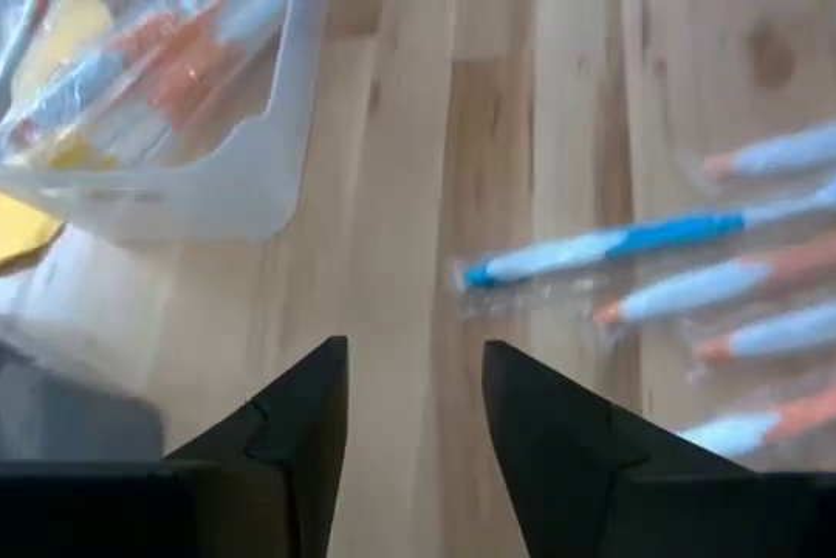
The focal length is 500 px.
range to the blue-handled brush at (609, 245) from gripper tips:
14.5 cm
